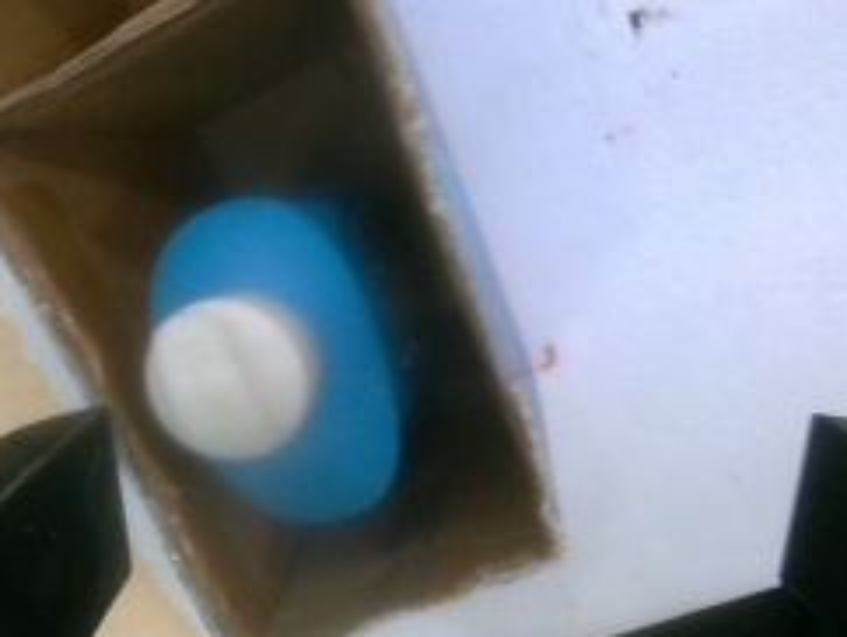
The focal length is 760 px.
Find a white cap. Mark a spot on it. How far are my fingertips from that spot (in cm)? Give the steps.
Where the fingertips would meet: pixel (447, 464), depth ~ 11.2 cm
White cap: pixel (229, 376), depth ~ 14.5 cm
Ahead = object depth - fingertip depth = 14.5 - 11.2 = 3.3 cm
Right of the fingertips ~ -3.8 cm
Down from the fingertips ~ -1.5 cm
Total distance = sqrt(ahead**2 + right**2 + down**2) = sqrt(3.3**2 + (-3.8)**2 + (-1.5)**2) = 5.3 cm
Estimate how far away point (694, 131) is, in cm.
29.5
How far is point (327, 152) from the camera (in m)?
0.313
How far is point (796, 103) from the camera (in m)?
0.288
